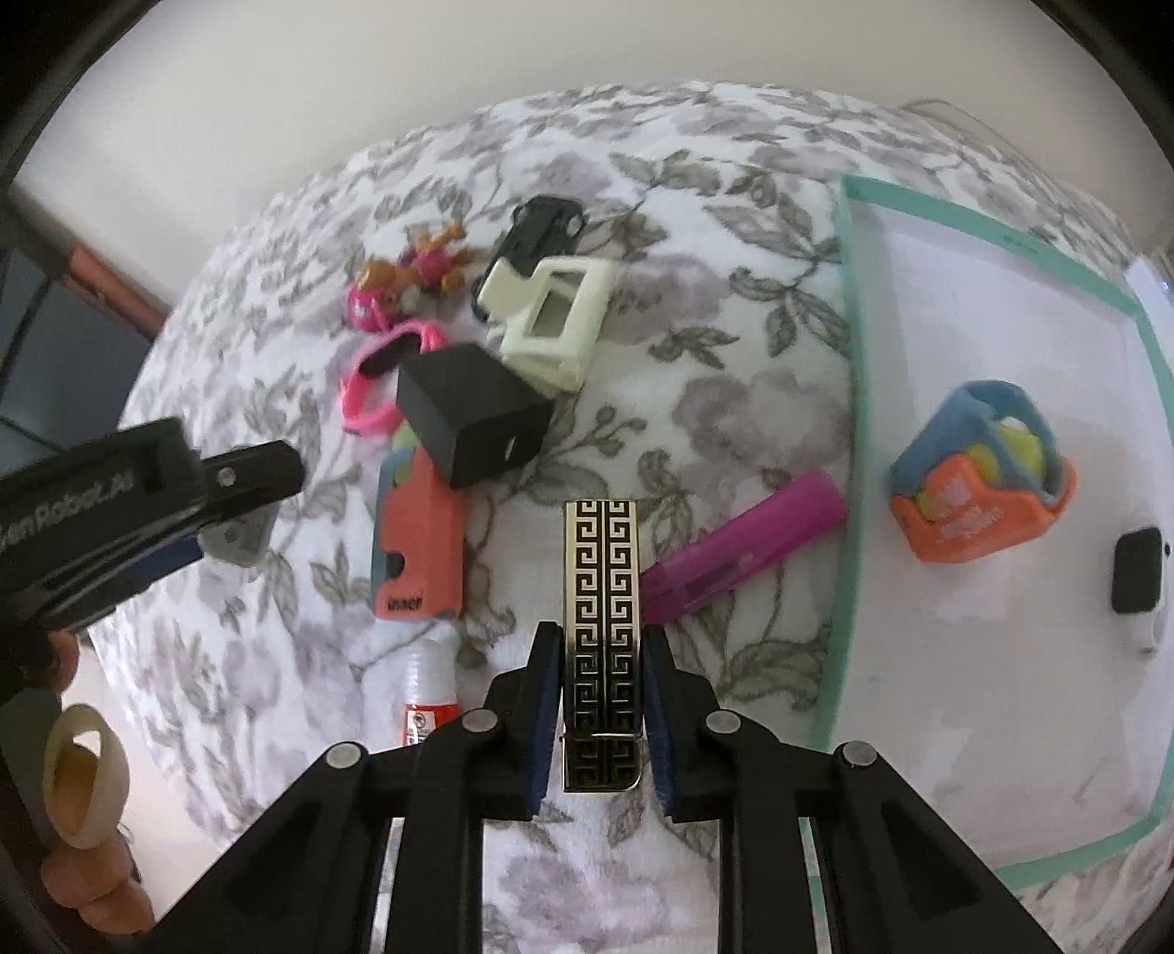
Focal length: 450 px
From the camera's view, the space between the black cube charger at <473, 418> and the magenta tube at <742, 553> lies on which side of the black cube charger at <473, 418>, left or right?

Right

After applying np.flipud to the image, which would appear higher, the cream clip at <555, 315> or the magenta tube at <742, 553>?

The magenta tube

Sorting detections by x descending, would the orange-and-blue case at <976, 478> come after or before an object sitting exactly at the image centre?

Before

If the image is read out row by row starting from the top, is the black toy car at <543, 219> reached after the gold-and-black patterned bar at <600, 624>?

No

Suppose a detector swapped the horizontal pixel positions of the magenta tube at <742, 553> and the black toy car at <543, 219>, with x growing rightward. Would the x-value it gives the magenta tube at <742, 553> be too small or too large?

Too small

